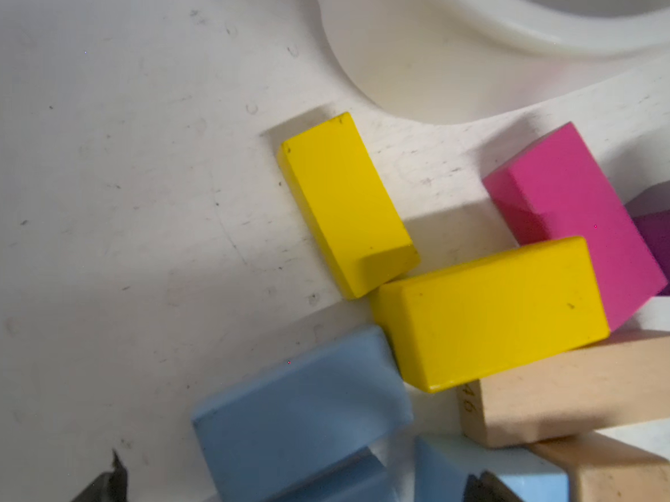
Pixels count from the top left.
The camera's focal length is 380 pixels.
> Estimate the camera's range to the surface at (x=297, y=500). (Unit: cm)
11 centimetres
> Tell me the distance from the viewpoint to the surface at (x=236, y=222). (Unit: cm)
12 centimetres
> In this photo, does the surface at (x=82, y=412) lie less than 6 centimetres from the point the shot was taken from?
no
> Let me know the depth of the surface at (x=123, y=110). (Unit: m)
0.12 metres
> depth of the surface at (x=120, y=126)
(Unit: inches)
5 inches
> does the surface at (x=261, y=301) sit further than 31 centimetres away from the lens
no
